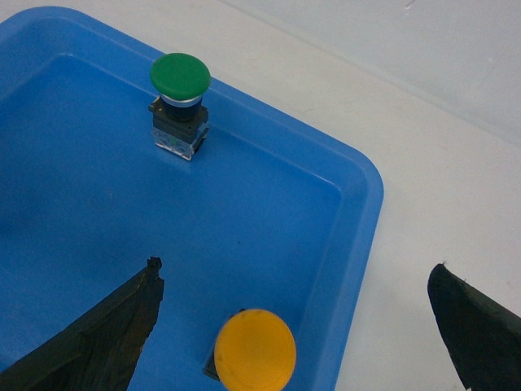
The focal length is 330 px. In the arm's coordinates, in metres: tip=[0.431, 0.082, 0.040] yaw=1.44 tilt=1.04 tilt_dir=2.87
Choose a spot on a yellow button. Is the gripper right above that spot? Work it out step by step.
Yellow button: pixel (254, 351)
Going straight down, the gripper lands at: (256, 315)
Gap right in the image ≈ 0.000 m
Gap up in the image ≈ -0.015 m
Image right, in the arm's axes = (cos(yaw), sin(yaw)) = (cos(1.44), sin(1.44)) = (0.130, 0.991)
Image up, in the arm's axes = (-sin(yaw), cos(yaw)) = (-0.991, 0.130)
Move = gap right * image right + gap up * image up = 0.000 * (0.130, 0.991) + (-0.015) * (-0.991, 0.130) = (0.015, -0.002) m
Goal = tip + move = (0.431, 0.082) + (0.015, -0.002) = (0.446, 0.080) m
Distance to move = sqrt(0.015^2 + (-0.002)^2) = 0.015 m
Lined up (within 0.02 m)? 0.015 < 0.02, so yes
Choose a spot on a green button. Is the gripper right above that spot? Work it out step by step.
Green button: pixel (180, 76)
Going straight down, the gripper lands at: (256, 315)
Gap right in the image ≈ -0.055 m
Gap up in the image ≈ 0.141 m
Image right, in the arm's axes = (cos(yaw), sin(yaw)) = (cos(1.44), sin(1.44)) = (0.130, 0.991)
Image up, in the arm's axes = (-sin(yaw), cos(yaw)) = (-0.991, 0.130)
Move = gap right * image right + gap up * image up = -0.055 * (0.130, 0.991) + 0.141 * (-0.991, 0.130) = (-0.147, -0.036) m
Goal = tip + move = (0.431, 0.082) + (-0.147, -0.036) = (0.284, 0.046) m
Distance to move = sqrt((-0.147)^2 + (-0.036)^2) = 0.151 m
Lined up (within 0.02 m)? 0.151 >= 0.02, so no
